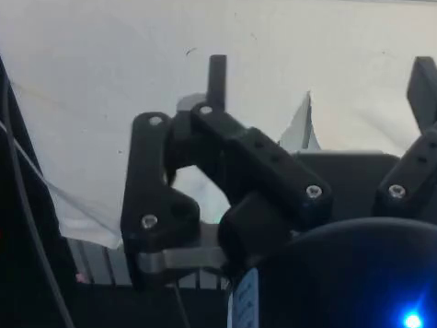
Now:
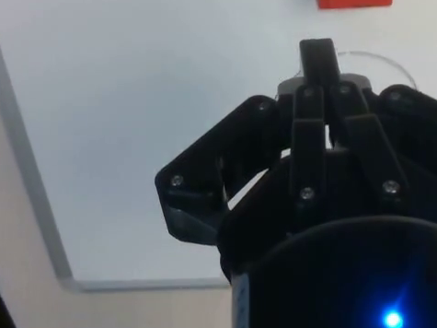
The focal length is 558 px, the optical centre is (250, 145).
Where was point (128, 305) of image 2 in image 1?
[106, 8]
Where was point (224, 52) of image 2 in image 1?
out of view
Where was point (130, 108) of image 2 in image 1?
out of view
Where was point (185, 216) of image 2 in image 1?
moved
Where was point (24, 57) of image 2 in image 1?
out of view
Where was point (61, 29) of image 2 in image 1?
out of view
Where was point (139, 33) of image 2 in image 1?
out of view
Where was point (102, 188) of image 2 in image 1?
out of view
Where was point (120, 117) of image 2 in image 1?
out of view
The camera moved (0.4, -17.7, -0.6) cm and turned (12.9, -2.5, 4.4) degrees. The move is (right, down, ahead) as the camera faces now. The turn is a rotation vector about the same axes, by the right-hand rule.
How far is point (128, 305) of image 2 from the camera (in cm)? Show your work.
Same point in image 1: (106, 8)
Lens distortion: small
Without the rotation = (106, 8) rotated by (-12.9, 2.5, -4.4) degrees = (130, 147)
Parallax in y = 147 − 305 = -158 px
Pixels from centre = 147 − 145 = 2 px
Depth = (focal length × move down − pixels from centre × move ahead) / parallax = (558 × (-17.7) − 2 × (-0.6)) / (-158) = (-9876.6 − (-1.2)) / (-158) = -9875.4 / (-158) = 62.5 cm
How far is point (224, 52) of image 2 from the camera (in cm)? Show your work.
Same point in image 1: out of view, so can't triangulate
Estimated depth ≈ 45.1 cm
